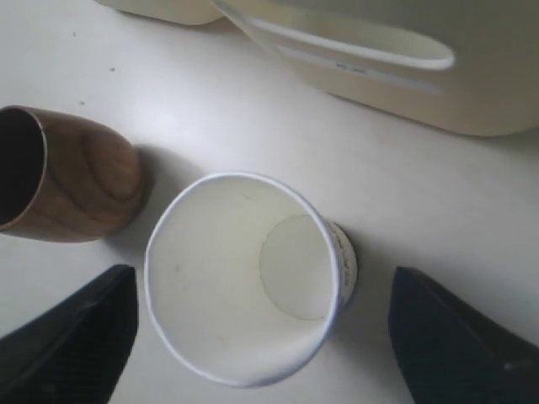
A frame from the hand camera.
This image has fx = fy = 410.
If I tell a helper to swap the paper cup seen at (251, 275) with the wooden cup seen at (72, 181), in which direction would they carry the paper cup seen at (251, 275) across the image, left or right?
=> left
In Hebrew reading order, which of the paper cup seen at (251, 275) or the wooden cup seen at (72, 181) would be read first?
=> the paper cup
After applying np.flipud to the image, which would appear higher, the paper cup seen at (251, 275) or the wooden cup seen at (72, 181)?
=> the paper cup
